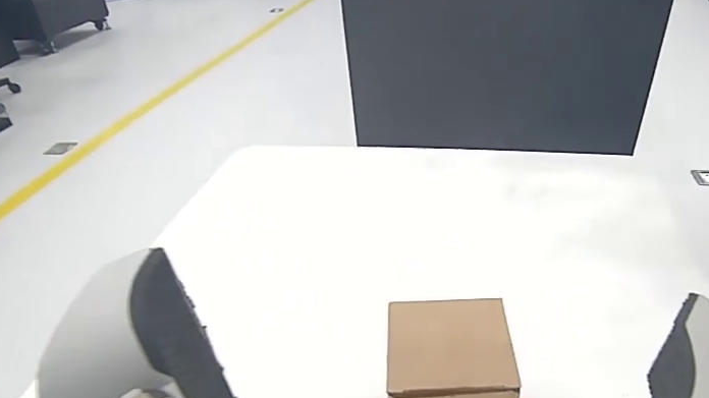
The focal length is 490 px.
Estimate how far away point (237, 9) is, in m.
4.70
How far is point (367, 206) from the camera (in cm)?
60.2
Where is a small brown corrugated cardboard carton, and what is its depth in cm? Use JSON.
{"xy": [453, 376], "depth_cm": 29.4}
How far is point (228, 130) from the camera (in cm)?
249.0
